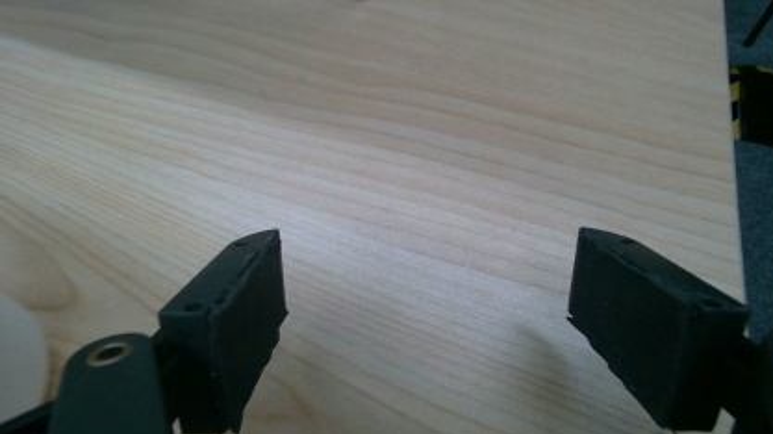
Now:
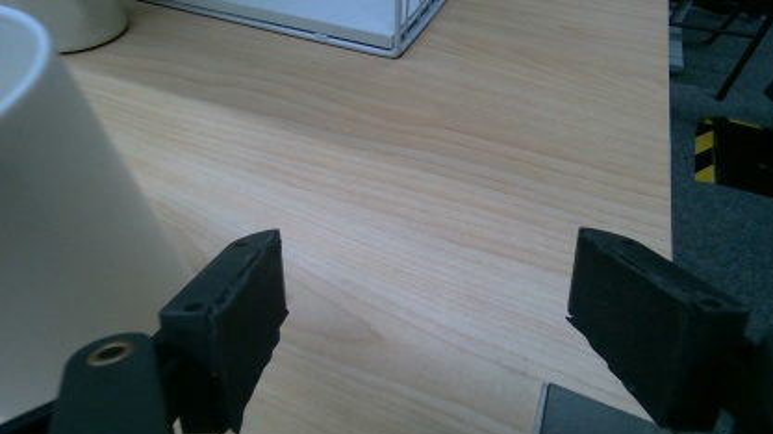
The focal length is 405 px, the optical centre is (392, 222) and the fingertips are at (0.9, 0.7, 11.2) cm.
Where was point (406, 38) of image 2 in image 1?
out of view
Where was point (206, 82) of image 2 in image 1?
[113, 38]
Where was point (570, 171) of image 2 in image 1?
[591, 144]
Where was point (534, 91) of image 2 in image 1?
[543, 35]
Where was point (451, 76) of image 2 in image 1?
[432, 19]
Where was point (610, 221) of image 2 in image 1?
[648, 216]
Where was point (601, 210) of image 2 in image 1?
[636, 200]
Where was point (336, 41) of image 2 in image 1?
out of view
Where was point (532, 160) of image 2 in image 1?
[540, 130]
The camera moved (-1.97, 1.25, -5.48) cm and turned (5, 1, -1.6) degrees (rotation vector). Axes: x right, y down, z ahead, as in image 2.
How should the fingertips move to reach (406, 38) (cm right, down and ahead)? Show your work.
In image 1: out of view, so can't triangulate
Depth by eye ≈ 28.1 cm
Right of the camera = (x - centre x) × depth / focal length = (406 - 392) × 28.1 / 405 = 1.0 cm
Down from the camera = (y - centre y) × depth / focal length = (38 - 222) × 28.1 / 405 = -12.8 cm
Offset = (right, down, depth) - fingertips = (1.0, -12.8, 28.1) - (0.9, 0.7, 11.2) = (0.1, -13.5, 16.9) cm
Between the fingers? no
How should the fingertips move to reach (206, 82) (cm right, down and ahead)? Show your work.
In image 1: (113, 38)
Lens distortion: small
With the camera's turn undone = (113, 38) rotated by (-5, -1, 1.6) degrees = (117, 70)
Parallax in x = 117 - 206 = -89 px
Pixels from centre = 117 - 392 = -275 px
Depth = (focal length × move right - pixels from centre × move ahead) / parallax = (405 × (-1.97) - (-275) × (-5.48)) / (-89) = (-797.85 - 1507) / (-89) = -2304.85 / (-89) = 25.9 cm
Right of the camera = (x - centre x) × depth / focal length = (206 - 392) × 25.9 / 405 = -11.9 cm
Down from the camera = (y - centre y) × depth / focal length = (82 - 222) × 25.9 / 405 = -9.0 cm
Offset = (right, down, depth) - fingertips = (-11.9, -9.0, 25.9) - (0.9, 0.7, 11.2) = (-12.8, -9.7, 14.7) cm
Between the fingers? no
